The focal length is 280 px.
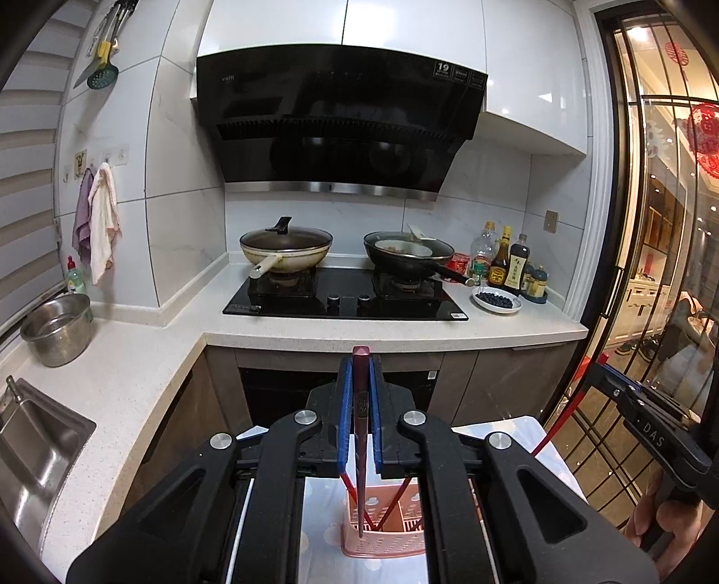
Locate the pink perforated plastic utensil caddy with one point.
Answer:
(382,535)

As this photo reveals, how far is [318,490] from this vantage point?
360mm

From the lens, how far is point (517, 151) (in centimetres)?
108.9

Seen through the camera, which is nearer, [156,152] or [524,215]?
[156,152]

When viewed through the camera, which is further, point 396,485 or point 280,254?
point 280,254

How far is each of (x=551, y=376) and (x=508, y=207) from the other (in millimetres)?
829

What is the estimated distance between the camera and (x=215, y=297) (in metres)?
0.844

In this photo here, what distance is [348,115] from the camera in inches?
27.76

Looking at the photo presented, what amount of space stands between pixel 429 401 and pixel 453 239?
75.7 cm

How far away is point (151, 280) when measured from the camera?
1.938 ft

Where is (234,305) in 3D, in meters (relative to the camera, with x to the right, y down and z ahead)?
(-0.389, 0.043, 0.792)

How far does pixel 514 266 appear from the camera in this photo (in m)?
1.011

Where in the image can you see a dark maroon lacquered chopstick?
(361, 449)

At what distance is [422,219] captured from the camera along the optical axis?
1.196 metres

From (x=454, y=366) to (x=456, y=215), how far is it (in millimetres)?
731

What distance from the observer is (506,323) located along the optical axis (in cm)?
83.2

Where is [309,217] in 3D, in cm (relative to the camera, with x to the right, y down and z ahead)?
(-21.6, -31.7, 114.8)

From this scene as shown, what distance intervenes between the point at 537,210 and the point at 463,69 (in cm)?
81.5

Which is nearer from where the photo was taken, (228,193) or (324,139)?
(324,139)
